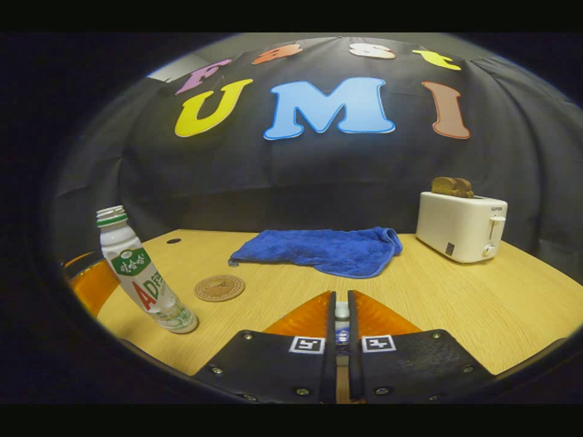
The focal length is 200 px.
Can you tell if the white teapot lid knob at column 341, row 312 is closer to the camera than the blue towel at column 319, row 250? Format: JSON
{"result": true}
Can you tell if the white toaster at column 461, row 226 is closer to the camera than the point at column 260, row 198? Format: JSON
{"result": true}
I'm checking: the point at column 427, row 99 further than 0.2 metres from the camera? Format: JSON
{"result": true}
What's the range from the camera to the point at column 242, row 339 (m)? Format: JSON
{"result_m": 0.07}
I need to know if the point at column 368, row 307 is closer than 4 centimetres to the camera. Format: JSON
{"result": false}
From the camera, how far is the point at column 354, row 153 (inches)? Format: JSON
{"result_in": 19}
